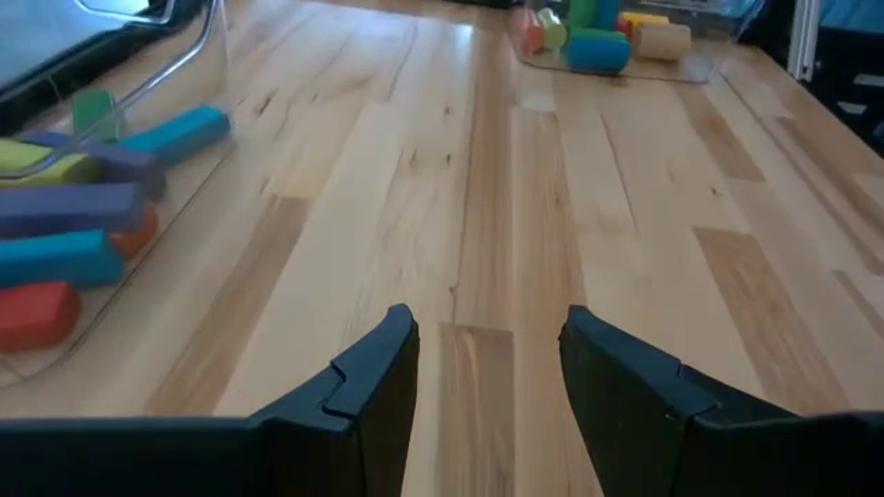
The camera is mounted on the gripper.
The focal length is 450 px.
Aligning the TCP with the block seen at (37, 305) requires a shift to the left.
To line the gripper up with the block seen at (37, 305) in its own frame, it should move 192 mm to the left and 34 mm down.
